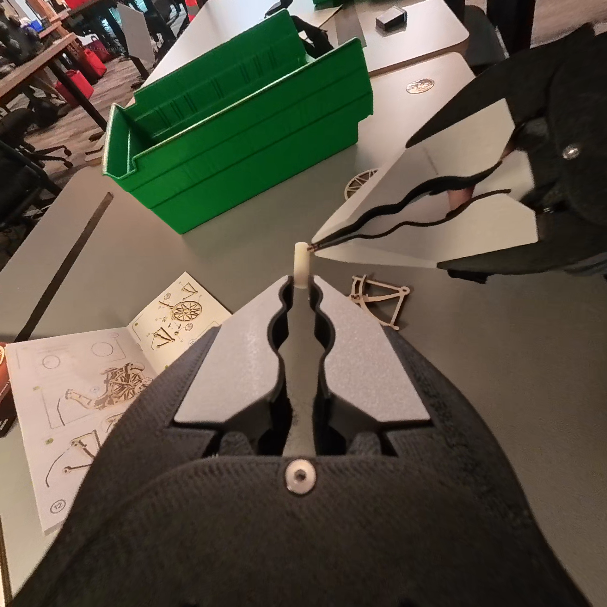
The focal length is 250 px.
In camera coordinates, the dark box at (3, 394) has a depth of 25.7 cm.
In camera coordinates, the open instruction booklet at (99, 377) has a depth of 21.8 cm.
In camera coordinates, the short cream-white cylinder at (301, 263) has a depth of 15.2 cm.
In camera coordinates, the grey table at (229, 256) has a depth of 29.4 cm.
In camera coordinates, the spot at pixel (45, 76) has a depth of 375.3 cm.
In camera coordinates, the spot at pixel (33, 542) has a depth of 19.6 cm.
